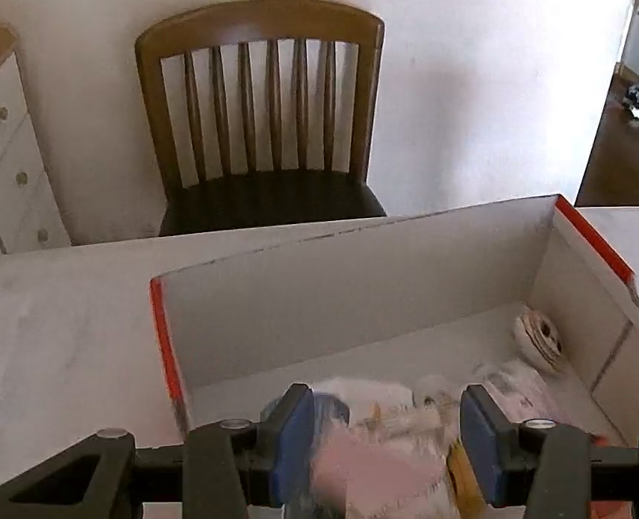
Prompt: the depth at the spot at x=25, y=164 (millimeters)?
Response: ~961 millimeters.

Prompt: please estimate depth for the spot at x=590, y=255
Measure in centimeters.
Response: ~34.1 centimeters.

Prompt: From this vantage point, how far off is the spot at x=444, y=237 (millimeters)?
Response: ~360 millimeters.

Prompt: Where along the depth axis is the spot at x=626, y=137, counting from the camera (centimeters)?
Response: ~219.4 centimeters.

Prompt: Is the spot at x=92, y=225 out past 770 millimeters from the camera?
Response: Yes.

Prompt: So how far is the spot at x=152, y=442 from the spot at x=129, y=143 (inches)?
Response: ~35.0 inches.

